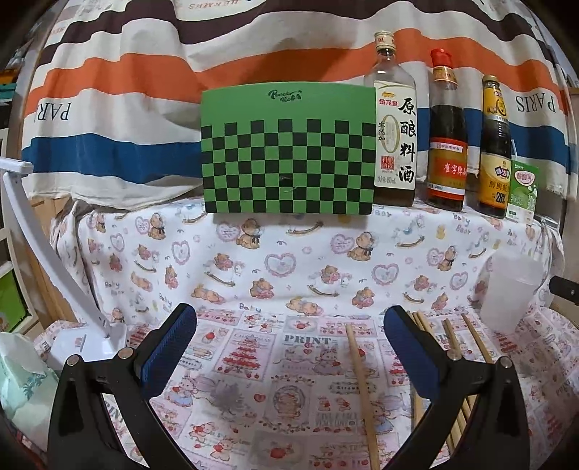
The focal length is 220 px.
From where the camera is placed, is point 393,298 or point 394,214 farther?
point 393,298

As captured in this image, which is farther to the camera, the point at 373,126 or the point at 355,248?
the point at 355,248

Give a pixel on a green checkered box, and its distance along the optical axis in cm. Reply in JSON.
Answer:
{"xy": [288, 152], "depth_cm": 19.7}

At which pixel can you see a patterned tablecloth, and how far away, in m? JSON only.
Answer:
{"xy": [275, 253], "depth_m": 0.257}

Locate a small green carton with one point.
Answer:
(523, 191)

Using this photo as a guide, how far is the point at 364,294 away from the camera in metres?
0.273

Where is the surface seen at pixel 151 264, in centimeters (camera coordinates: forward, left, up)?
(28.0, 20.1, -3.4)

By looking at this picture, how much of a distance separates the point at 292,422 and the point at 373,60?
479mm

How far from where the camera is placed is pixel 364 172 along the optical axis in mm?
200

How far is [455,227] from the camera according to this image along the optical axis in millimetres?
231

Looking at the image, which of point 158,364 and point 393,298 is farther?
point 393,298

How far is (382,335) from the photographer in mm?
241

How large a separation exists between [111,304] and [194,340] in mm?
199

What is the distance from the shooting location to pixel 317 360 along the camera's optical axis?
211 millimetres

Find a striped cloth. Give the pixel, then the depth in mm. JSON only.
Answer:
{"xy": [144, 90], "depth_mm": 200}

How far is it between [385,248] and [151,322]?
348 mm

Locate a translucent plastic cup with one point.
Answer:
[510,292]

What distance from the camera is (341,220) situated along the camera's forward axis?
240 millimetres

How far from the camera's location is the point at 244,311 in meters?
0.290

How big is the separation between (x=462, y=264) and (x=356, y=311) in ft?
0.573

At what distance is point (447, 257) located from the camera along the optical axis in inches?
9.69

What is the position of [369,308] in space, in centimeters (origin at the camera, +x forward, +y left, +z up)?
(27.9, -11.1, -9.1)
